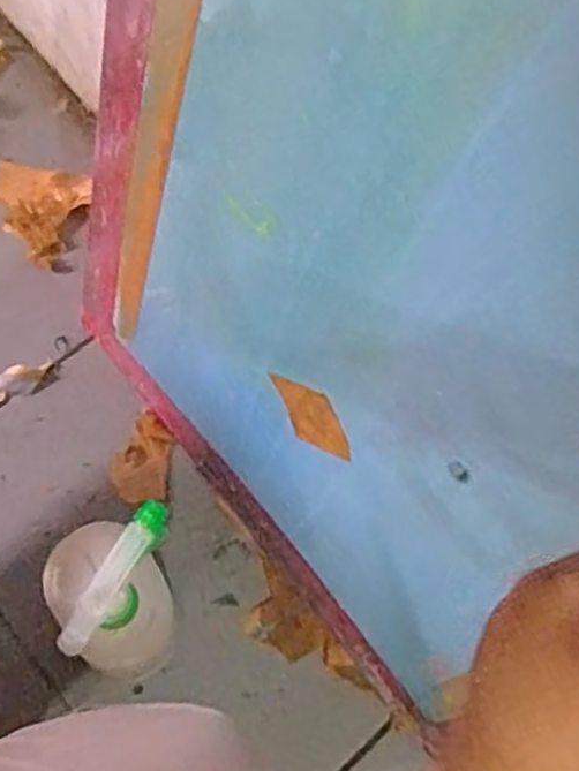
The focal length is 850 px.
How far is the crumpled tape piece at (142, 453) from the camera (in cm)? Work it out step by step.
Endpoints: (149, 410), (135, 508)
Real span ≈ 8.6 cm
Apparent span = sqrt((149 - 135)^2 + (508 - 410)^2) = 99 px
Distance from the camera = focal length * real span / apparent span = 850 * 8.6 / 99 = 73.8 cm
